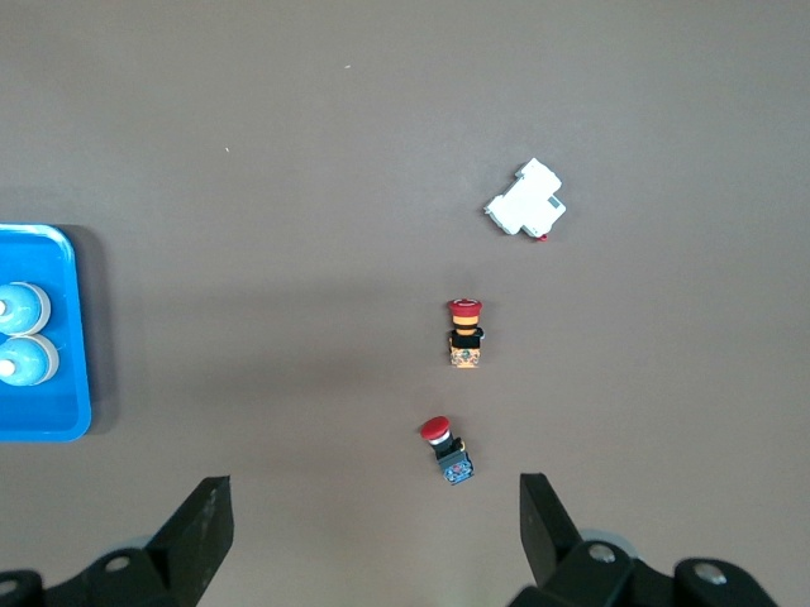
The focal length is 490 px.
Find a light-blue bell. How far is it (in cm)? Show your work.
Position in the image: (23, 302)
Opposite edges: (25, 283), (25, 334)
Size in the image = 334 - 283 = 51 px
True size: about 5.9 cm
Distance = focal length * true size / size in the image = 490 * 5.9 / 51 = 56.7 cm
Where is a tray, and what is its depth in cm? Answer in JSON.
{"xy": [48, 411], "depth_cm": 61.4}
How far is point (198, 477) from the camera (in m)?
0.630
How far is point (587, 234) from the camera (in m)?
0.572
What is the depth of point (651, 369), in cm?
59.8
